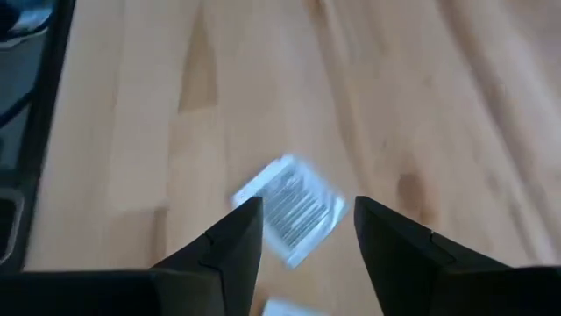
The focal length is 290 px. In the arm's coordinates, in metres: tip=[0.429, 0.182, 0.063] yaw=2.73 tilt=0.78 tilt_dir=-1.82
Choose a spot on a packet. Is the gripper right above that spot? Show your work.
Packet: pixel (289, 208)
Where the gripper would land: (320, 233)
Error right in the image ≈ -0.019 m
Error up in the image ≈ 0.016 m
Image right, in the arm's axes = (cos(yaw), sin(yaw)) = (cos(2.73), sin(2.73)) = (-0.916, 0.400)
Image up, in the arm's axes = (-sin(yaw), cos(yaw)) = (-0.400, -0.916)
Move = error right × image right + error up × image up = -0.019 × (-0.916, 0.400) + 0.016 × (-0.400, -0.916) = (0.011, -0.022) m
New position = tip + move = (0.429, 0.182) + (0.011, -0.022) = (0.440, 0.160) m
Length of the move = √(0.011² + (-0.022)²) = 0.025 m
Lined up (within 0.02 m)? 0.025 ≥ 0.02, so no
